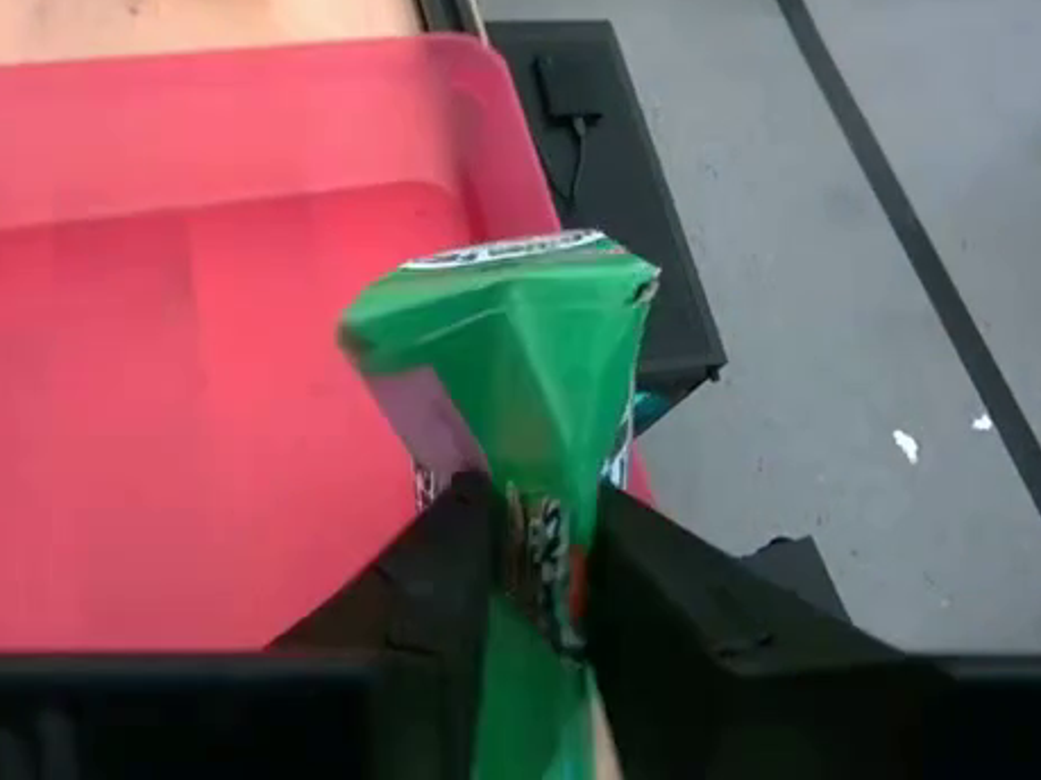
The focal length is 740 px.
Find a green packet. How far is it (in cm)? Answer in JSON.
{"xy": [493, 334], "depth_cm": 9.0}
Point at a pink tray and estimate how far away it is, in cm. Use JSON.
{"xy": [66, 454], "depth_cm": 24.5}
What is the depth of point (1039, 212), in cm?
156.9
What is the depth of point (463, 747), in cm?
7.1
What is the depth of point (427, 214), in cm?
30.1
